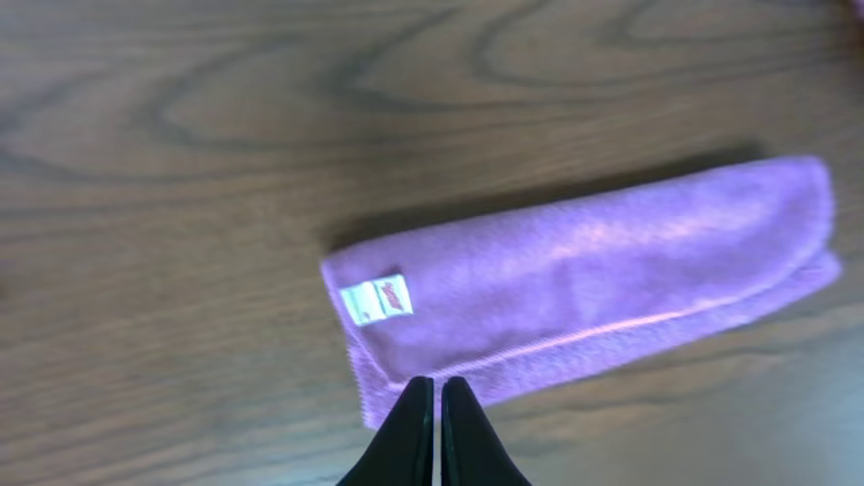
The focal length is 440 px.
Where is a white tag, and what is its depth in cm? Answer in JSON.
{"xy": [375, 301], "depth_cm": 23.2}
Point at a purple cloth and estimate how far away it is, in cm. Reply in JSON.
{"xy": [562, 288], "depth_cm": 25.5}
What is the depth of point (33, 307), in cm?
23.0
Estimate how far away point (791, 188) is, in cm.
26.9
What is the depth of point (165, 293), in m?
0.240
